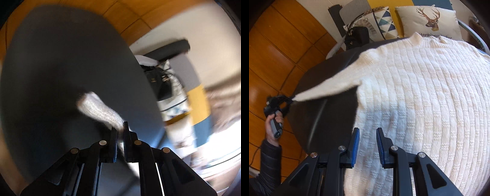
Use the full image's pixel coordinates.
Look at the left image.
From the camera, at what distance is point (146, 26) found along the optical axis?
0.818 meters

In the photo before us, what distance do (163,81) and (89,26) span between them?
60.7 centimetres

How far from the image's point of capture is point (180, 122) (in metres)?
0.718

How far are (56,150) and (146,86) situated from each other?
38.2 cm

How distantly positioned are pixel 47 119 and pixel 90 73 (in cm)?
13.8

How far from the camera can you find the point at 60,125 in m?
0.125

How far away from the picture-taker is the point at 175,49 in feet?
2.344

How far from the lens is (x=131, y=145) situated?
0.077m

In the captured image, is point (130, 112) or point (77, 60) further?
point (130, 112)

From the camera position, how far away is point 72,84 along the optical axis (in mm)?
164

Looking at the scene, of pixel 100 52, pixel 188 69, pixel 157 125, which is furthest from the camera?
pixel 188 69

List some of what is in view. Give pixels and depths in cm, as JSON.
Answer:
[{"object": "dark table", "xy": [60, 60], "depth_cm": 15.4}]

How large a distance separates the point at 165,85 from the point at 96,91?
0.592 metres

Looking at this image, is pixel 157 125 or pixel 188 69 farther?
pixel 188 69

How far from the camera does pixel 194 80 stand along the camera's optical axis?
2.167ft

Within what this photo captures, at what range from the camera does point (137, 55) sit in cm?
53.0

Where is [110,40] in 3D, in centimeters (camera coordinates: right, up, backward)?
(-3.6, 23.5, -31.1)

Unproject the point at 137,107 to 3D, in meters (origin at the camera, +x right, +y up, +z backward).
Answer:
(0.059, -0.021, -0.289)
